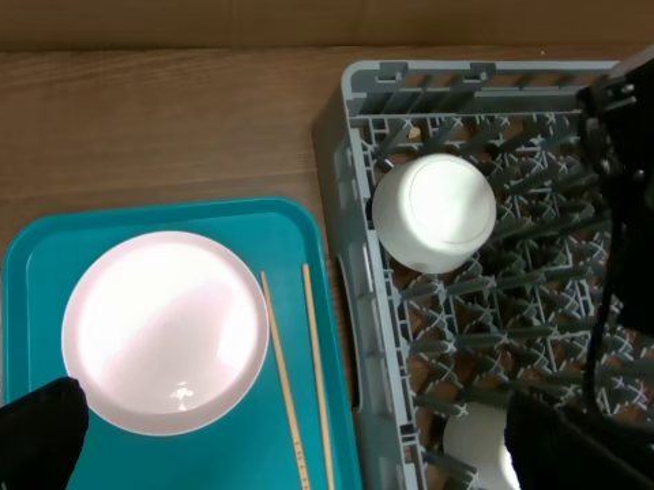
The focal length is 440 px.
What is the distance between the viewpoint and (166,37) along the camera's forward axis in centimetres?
47.1

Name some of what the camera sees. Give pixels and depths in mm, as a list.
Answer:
- whitish bowl [168, 334]: 416 mm

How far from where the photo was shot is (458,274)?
488mm

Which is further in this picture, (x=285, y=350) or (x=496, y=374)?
(x=496, y=374)

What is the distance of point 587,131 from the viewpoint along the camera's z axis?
1.071 ft

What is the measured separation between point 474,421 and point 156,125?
0.43 m

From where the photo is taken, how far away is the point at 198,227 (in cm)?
44.9

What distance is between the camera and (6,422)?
0.223 ft

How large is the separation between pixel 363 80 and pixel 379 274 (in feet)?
0.63

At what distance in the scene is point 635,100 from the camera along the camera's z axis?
294 mm

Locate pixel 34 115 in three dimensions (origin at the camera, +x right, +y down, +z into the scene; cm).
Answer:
(-30.5, -13.6, 44.0)

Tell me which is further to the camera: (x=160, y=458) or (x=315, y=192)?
(x=315, y=192)

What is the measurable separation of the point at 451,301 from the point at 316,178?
197 millimetres

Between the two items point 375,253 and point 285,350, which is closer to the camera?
point 375,253

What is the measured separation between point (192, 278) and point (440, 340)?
26.4 centimetres

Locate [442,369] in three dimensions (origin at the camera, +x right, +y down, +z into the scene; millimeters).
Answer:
(116, 127, 457)

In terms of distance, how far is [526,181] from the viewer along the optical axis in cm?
51.9

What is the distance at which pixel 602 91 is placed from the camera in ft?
0.99
